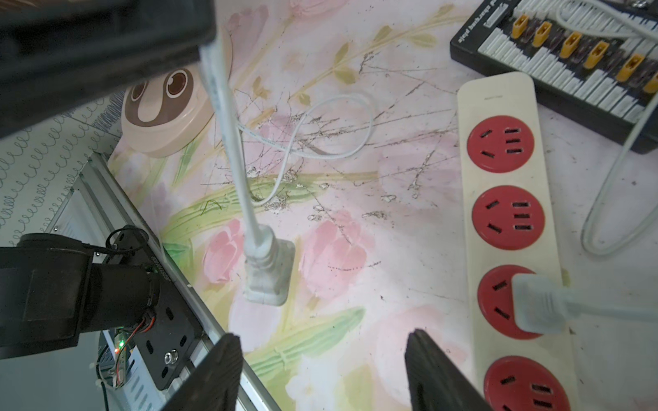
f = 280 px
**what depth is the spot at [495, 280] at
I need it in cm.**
17.0 centimeters

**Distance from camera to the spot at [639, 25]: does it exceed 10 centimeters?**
yes

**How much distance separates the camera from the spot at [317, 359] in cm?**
23.6 centimeters

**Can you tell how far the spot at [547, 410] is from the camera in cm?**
15.0 centimeters

